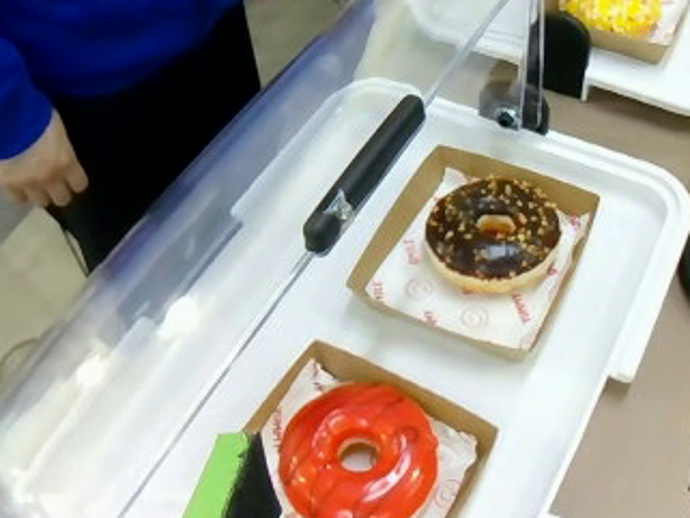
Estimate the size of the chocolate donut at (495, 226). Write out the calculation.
Physical span ≈ 9.1 cm
Edges: (426, 236), (559, 236)
Span in pixels = 559 - 426 = 133 px
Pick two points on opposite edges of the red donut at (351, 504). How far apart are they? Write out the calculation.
Physical span ≈ 8.8 cm
Edges: (280, 461), (437, 461)
Span in pixels = 437 - 280 = 157 px
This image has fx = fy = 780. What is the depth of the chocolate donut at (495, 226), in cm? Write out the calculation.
Distance = focal length · physical span / span in pixels = 780 · 9.1 / 133 = 53.4 cm
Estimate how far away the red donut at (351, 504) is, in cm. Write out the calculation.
Distance = focal length · physical span / span in pixels = 780 · 8.8 / 157 = 43.7 cm
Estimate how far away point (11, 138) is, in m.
0.672
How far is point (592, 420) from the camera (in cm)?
46.8
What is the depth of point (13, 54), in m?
0.641
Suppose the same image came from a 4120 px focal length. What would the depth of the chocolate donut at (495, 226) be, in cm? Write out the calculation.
Distance = focal length · physical span / span in pixels = 4120 · 9.1 / 133 = 281.9 cm
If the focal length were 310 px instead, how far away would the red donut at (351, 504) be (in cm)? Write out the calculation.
Distance = focal length · physical span / span in pixels = 310 · 8.8 / 157 = 17.4 cm
